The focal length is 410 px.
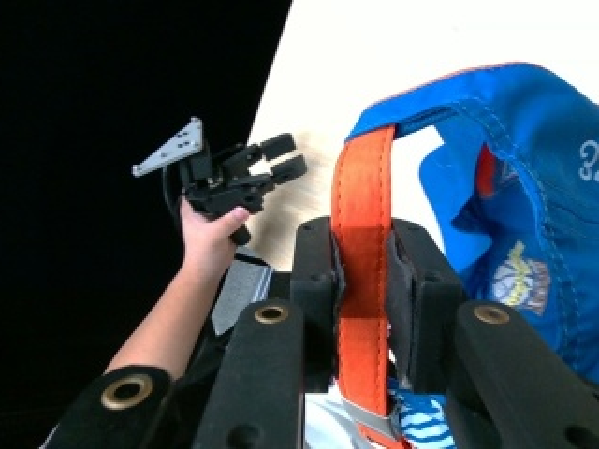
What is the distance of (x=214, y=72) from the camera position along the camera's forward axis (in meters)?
1.249

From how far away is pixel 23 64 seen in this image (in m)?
0.998

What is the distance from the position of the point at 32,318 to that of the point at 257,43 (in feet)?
3.490

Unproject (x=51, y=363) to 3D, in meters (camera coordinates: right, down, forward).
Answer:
(-0.763, 0.431, 1.296)

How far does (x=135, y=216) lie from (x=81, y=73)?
16.55 inches

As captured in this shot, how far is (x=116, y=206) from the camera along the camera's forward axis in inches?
48.68

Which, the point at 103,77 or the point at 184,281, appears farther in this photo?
the point at 103,77

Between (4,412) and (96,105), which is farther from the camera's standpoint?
(4,412)

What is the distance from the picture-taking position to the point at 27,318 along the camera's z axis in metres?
1.213

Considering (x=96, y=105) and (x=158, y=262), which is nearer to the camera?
(x=96, y=105)

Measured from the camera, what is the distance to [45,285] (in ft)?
3.964

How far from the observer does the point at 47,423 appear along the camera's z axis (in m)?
1.284

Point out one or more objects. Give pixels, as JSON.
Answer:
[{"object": "blue cap", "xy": [571, 253]}]

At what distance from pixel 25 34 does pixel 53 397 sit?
1065 mm

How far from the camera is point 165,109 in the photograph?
121.4 cm

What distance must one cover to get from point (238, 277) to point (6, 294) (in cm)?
79.2

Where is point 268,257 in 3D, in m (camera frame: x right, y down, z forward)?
(-0.040, 0.044, 0.546)

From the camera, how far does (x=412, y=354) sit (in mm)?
79
